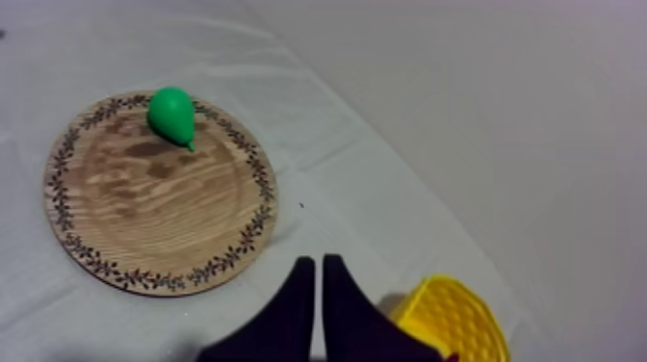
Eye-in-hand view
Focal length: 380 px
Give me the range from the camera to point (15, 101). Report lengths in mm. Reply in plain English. Measured from the camera, point (15, 101) is 371 millimetres away.
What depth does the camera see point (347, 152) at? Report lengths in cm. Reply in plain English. The camera sees point (347, 152) at a depth of 62.1 centimetres.
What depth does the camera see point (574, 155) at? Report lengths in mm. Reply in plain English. The distance between the lens and point (574, 155) is 515 millimetres.
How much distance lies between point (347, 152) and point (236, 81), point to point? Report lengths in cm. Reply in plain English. Point (347, 152) and point (236, 81) are 22.1 centimetres apart.
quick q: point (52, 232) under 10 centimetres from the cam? No.
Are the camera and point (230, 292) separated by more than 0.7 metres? No.
